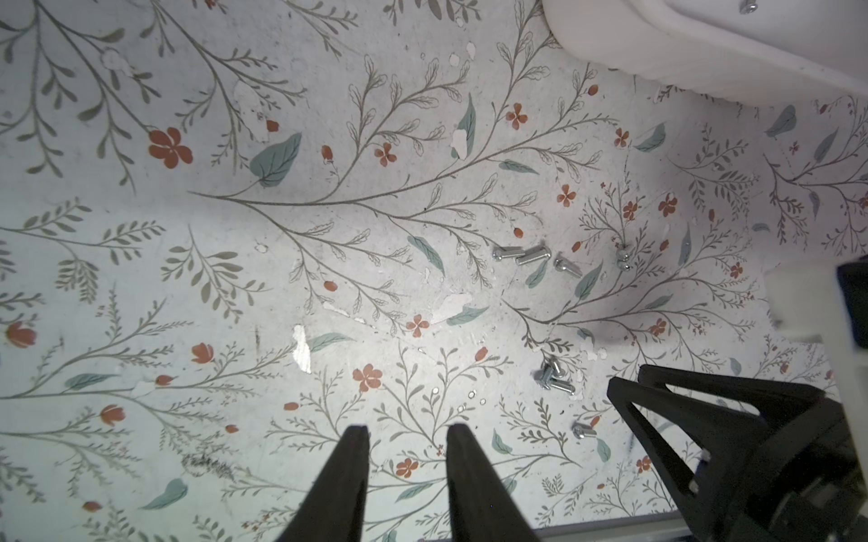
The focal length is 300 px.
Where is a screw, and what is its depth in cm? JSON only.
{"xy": [540, 253], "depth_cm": 20.8}
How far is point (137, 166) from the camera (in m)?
0.15
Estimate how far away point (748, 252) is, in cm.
26.1
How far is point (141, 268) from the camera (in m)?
0.16
